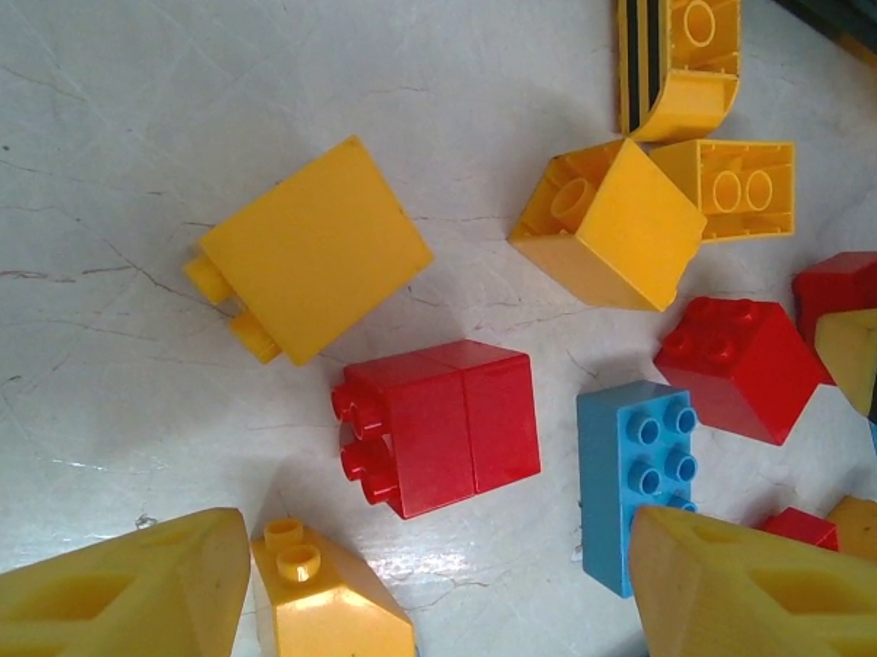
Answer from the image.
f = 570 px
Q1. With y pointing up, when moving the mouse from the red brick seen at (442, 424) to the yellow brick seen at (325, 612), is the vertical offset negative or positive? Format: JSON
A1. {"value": "negative"}

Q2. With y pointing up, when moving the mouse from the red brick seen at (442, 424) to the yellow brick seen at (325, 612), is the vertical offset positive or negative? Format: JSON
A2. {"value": "negative"}

